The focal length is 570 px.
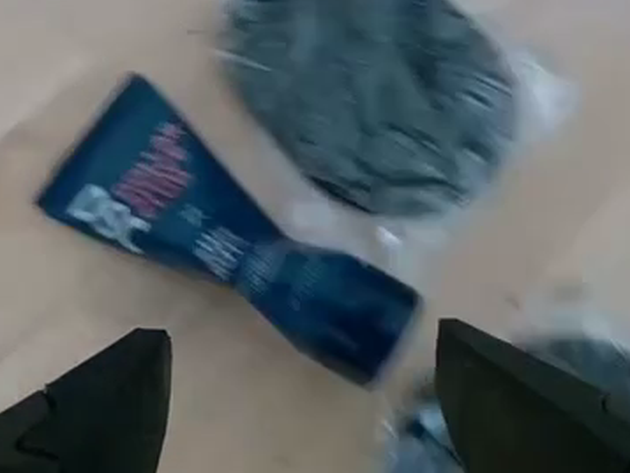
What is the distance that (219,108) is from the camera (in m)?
0.164

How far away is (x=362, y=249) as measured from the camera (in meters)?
0.168

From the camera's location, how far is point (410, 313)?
0.432ft

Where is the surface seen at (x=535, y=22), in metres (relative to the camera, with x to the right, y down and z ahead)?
(0.070, -0.069, 0.194)

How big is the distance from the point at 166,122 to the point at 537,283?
0.117 metres

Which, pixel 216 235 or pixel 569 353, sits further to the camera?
pixel 569 353

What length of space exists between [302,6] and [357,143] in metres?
0.042

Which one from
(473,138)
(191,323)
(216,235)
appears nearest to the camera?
(216,235)

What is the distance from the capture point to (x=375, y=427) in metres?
0.160

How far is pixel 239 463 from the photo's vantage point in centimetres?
15.0

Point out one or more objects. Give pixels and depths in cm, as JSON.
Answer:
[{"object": "dark blue tube", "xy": [228, 242], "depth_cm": 13.2}]

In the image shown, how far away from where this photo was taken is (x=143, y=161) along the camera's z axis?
0.137 m

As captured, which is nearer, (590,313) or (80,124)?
(80,124)

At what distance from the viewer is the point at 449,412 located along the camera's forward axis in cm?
10.2

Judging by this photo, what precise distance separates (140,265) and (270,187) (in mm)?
43

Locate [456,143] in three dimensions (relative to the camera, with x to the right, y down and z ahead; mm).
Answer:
(41, -27, 174)

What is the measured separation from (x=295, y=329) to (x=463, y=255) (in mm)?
69

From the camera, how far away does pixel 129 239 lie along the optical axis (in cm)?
13.5
